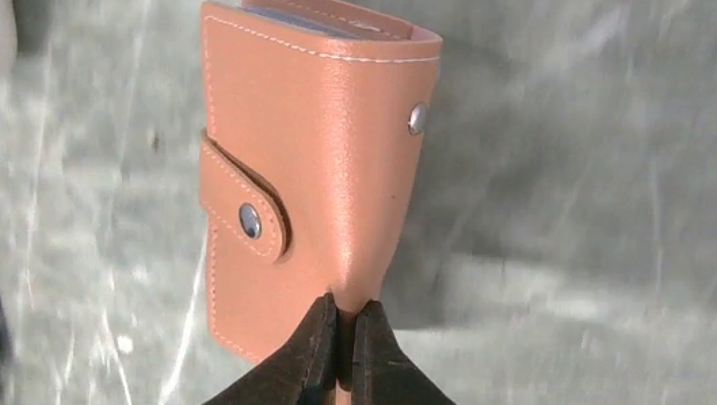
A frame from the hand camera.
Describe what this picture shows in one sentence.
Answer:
A dark gripper is holding a pinkish-tan wallet with a snap strap and light stitching above a scuffed grey-green surface.
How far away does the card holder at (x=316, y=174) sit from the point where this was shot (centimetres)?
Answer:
13.3 centimeters
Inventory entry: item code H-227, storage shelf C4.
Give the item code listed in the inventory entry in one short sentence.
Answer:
The item code is H-227.
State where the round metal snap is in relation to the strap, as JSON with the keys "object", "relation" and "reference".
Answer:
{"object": "round metal snap", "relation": "on", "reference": "strap"}
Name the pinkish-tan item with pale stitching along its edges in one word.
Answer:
Wallet
